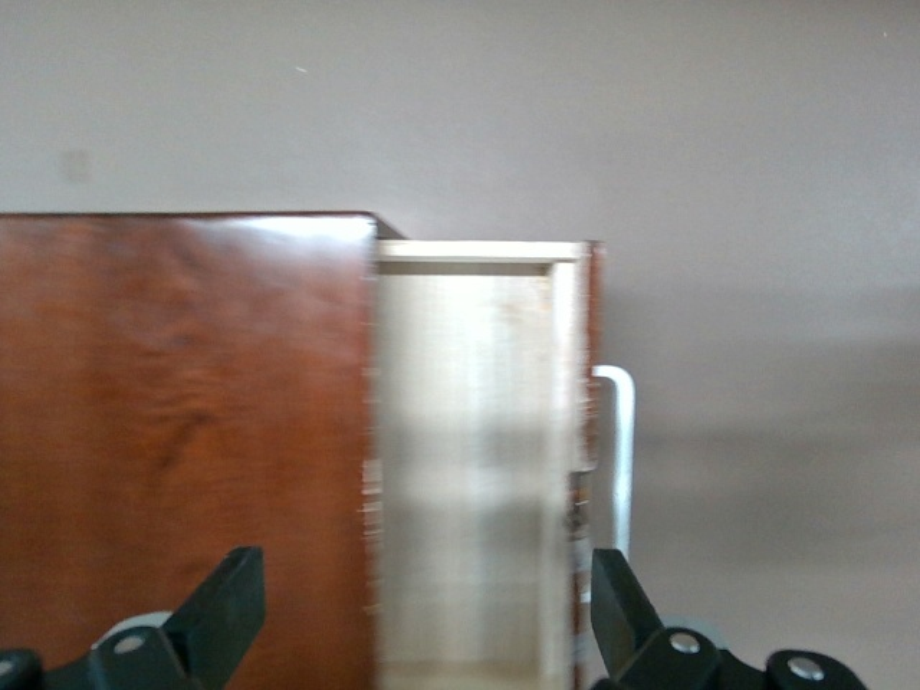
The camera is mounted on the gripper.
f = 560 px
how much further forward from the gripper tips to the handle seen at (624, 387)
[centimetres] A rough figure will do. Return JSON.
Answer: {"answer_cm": 36}
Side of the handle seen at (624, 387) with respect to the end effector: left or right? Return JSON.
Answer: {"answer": "right"}
